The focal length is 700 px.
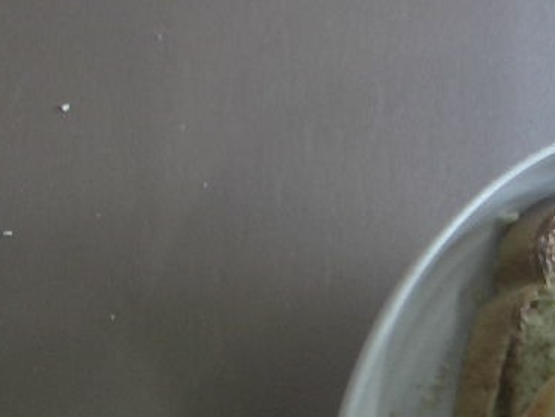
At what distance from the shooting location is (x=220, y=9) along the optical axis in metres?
0.218

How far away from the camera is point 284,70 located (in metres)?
0.223

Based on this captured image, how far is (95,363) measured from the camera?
0.651 feet

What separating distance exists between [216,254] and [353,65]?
0.077 meters

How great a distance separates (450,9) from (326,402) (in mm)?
139

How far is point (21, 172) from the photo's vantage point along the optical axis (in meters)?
0.196

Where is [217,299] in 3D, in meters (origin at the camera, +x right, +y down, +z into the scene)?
(-0.018, 0.027, 0.211)

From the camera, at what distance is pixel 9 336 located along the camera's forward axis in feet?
0.630

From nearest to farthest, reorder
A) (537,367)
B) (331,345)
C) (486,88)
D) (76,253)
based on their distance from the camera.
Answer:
1. (537,367)
2. (76,253)
3. (331,345)
4. (486,88)

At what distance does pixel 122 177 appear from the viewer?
20.5 cm

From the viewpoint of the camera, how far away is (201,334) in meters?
0.208

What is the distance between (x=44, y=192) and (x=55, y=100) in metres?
0.027

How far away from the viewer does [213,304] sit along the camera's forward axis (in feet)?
0.689

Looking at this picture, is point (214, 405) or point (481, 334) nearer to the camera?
point (481, 334)

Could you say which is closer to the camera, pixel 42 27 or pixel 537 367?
pixel 537 367

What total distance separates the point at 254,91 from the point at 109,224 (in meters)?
0.061

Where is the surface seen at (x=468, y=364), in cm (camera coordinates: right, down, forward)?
(4.7, 3.8, 17.4)

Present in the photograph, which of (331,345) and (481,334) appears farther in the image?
(331,345)

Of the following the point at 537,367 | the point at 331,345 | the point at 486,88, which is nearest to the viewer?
the point at 537,367

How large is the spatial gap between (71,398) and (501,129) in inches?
6.53

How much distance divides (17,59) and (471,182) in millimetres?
151

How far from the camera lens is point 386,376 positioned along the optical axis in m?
0.171

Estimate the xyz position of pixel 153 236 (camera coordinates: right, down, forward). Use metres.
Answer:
(-0.036, 0.008, 0.206)
